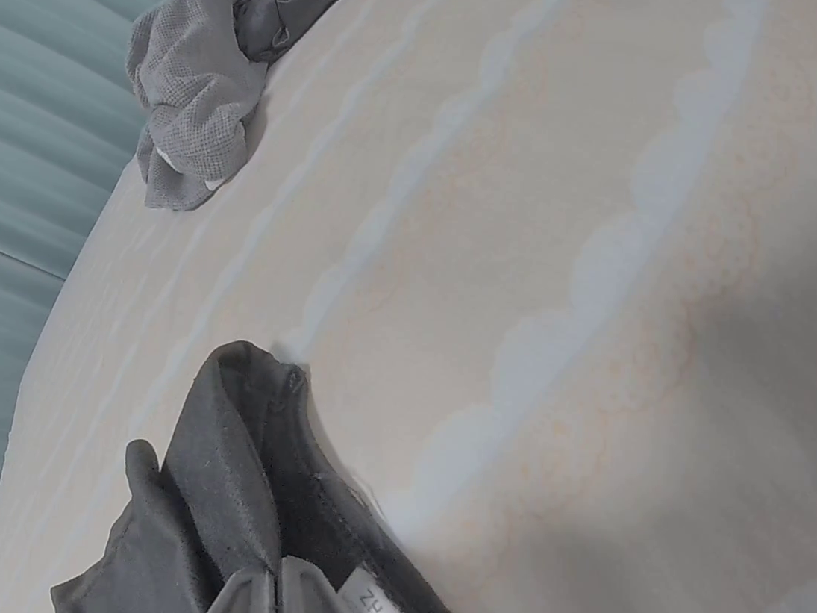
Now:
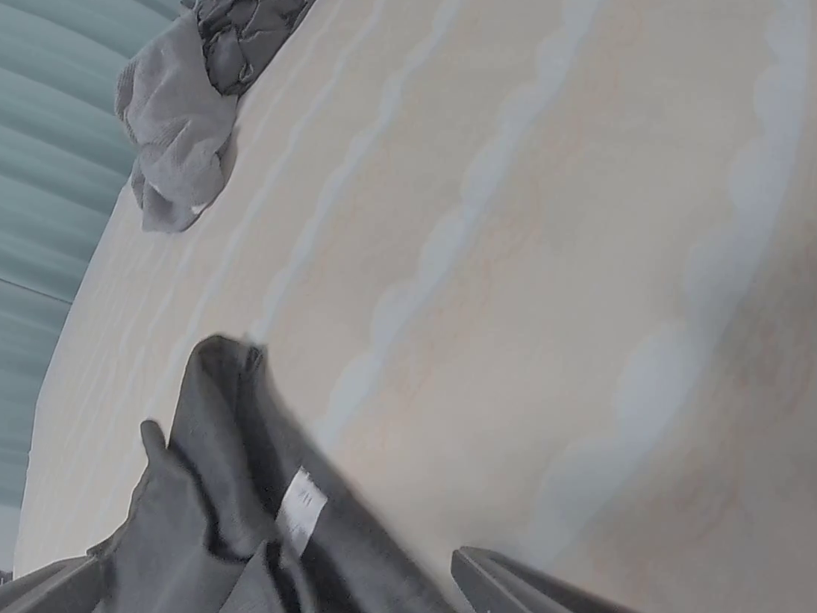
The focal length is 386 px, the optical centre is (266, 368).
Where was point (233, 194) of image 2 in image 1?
[261, 168]
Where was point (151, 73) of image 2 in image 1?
[172, 26]
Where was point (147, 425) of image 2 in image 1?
[135, 447]
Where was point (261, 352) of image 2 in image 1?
[303, 375]
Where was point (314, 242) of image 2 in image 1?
[387, 232]
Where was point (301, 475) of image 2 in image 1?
[364, 572]
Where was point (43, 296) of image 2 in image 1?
[39, 271]
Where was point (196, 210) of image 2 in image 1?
[211, 186]
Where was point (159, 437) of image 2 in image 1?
[148, 466]
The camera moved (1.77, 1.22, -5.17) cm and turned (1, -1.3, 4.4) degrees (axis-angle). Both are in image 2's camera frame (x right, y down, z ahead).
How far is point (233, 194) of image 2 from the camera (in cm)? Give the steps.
Match in image 1: (261, 168)
Lens distortion: too large to triangulate
Estimated depth ≈ 27.8 cm
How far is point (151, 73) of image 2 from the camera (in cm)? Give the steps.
Match in image 1: (172, 26)
Lens distortion: too large to triangulate
Estimated depth ≈ 30.1 cm
